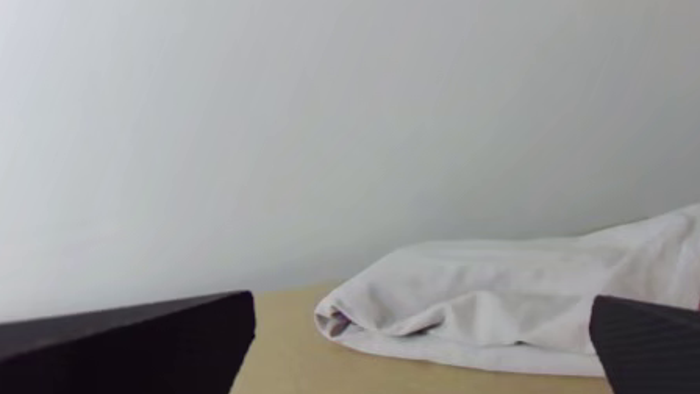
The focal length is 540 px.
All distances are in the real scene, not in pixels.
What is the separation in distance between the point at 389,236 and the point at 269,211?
0.139 m

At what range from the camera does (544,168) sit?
57.6 cm

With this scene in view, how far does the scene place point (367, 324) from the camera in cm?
44.1

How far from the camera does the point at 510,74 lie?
1.822 feet

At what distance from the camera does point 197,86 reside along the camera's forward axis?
22.89 inches

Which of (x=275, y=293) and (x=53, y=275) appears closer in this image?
(x=275, y=293)

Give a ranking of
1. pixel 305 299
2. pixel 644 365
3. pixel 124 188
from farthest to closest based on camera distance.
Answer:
pixel 124 188 > pixel 305 299 > pixel 644 365

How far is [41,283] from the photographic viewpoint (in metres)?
0.655

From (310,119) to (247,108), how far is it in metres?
0.072

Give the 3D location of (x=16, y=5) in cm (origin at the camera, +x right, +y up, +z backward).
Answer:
(-44.7, 23.9, -57.3)

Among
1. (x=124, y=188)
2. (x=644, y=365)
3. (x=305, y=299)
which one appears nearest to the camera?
(x=644, y=365)

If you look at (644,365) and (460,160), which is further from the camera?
(460,160)

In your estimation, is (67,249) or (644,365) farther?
(67,249)

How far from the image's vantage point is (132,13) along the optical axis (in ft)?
1.862

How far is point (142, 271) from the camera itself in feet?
2.091

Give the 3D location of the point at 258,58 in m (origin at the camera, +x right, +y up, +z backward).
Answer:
(-0.102, 0.150, -0.570)

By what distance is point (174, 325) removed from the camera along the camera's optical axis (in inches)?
3.18

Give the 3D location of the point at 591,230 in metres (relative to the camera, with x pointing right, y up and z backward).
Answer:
(0.283, -0.042, -0.589)

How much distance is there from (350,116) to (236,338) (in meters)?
0.491

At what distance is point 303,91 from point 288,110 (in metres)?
0.027

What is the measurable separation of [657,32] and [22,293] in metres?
0.903

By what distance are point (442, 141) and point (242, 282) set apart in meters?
0.286

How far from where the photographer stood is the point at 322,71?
0.568m
